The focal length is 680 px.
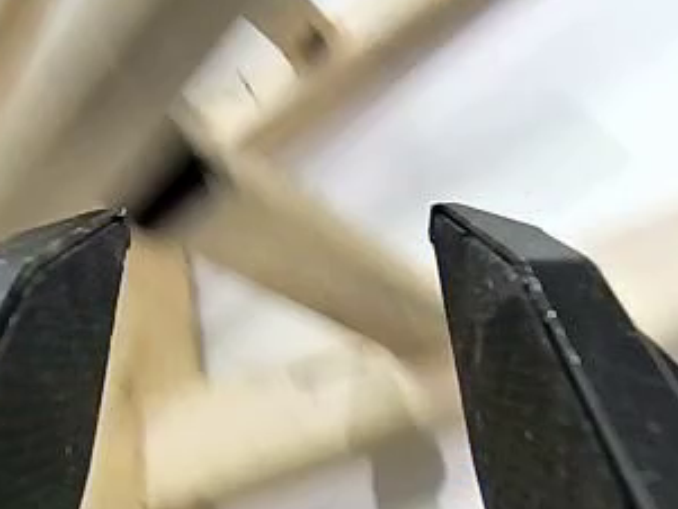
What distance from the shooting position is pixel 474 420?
0.295 feet

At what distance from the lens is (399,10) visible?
0.268 m

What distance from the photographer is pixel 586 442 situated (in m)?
0.062

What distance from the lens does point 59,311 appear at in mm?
74

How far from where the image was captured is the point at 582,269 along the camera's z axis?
7.5 cm

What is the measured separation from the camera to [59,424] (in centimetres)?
7.6

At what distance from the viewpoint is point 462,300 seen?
89 millimetres

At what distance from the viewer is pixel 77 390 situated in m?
0.082
